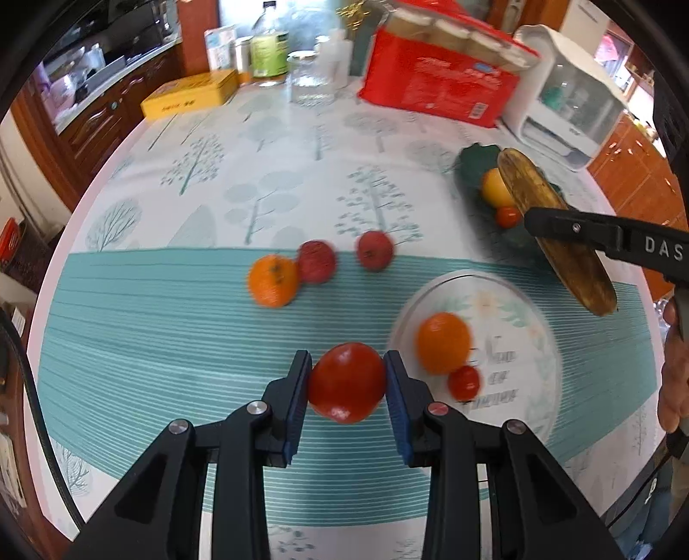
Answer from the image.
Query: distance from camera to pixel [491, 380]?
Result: 197 millimeters.
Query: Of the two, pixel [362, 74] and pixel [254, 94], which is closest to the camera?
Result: Pixel [254, 94].
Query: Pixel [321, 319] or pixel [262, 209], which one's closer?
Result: Pixel [321, 319].
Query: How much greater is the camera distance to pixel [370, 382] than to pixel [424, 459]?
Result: 39 millimeters.
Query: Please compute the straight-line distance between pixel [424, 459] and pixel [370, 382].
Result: 42 millimeters.
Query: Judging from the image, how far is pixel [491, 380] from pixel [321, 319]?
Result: 157 millimeters.
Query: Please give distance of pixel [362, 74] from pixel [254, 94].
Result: 254 millimeters.
